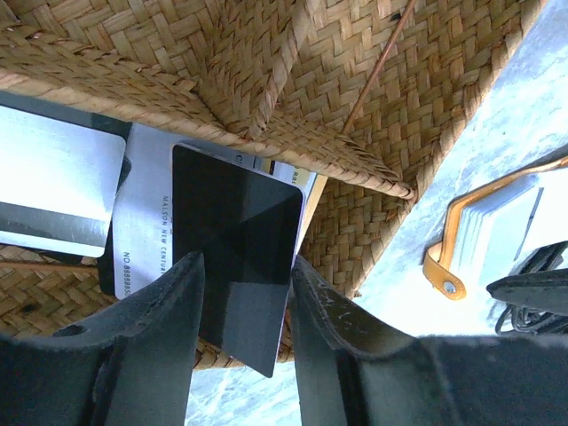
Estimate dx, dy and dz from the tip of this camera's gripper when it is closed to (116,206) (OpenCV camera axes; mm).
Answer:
(-52, -21, 1)

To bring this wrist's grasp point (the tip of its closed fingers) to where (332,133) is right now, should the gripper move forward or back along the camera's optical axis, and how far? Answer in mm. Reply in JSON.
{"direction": "forward", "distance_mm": 46}

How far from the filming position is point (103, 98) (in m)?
0.090

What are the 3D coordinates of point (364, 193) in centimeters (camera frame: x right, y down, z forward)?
(3.9, -0.9, 19.0)

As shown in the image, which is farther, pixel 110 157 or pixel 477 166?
pixel 477 166

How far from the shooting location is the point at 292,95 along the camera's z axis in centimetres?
18.1

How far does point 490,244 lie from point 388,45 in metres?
0.195

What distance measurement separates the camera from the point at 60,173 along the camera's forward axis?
5.34 inches

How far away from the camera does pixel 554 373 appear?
3.3 centimetres

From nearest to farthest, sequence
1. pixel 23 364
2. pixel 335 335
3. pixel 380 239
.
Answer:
pixel 23 364
pixel 335 335
pixel 380 239

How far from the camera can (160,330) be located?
0.276 feet

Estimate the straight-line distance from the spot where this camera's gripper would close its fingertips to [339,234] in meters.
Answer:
0.069

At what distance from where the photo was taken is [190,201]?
0.455ft

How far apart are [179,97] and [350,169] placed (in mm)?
68

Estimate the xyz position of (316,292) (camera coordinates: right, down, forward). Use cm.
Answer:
(0.8, 2.1, 10.1)

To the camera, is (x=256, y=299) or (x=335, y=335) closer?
(x=335, y=335)

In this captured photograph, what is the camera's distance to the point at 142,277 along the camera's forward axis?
164 millimetres

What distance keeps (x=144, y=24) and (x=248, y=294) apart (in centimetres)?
10.6

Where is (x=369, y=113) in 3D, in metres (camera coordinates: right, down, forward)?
(0.043, -0.050, 0.197)

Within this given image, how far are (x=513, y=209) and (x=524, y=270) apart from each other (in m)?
0.149

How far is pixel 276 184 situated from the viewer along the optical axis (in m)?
0.122

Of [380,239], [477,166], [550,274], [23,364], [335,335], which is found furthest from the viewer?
[477,166]

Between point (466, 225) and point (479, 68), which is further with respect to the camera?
point (466, 225)

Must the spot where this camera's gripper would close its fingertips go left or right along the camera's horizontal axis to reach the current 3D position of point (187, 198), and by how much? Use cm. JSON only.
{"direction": "left", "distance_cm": 2.0}

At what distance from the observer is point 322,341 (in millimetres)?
72

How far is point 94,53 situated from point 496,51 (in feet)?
0.471

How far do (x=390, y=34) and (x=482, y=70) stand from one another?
0.054 m
